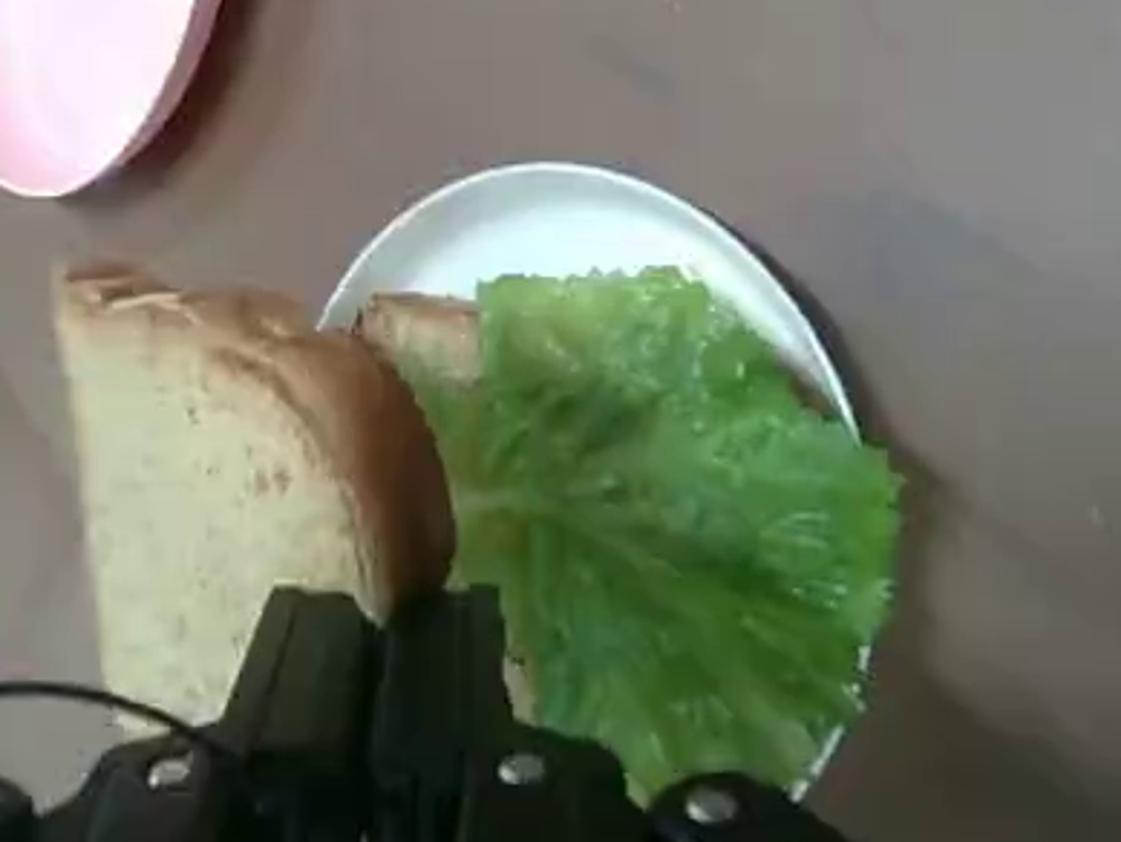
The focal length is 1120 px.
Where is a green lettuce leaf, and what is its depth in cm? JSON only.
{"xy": [664, 506], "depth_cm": 24.2}
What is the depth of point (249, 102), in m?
0.40
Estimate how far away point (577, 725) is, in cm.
24.1
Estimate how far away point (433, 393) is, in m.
0.29
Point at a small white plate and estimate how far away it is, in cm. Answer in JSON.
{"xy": [635, 209], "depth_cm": 27.7}
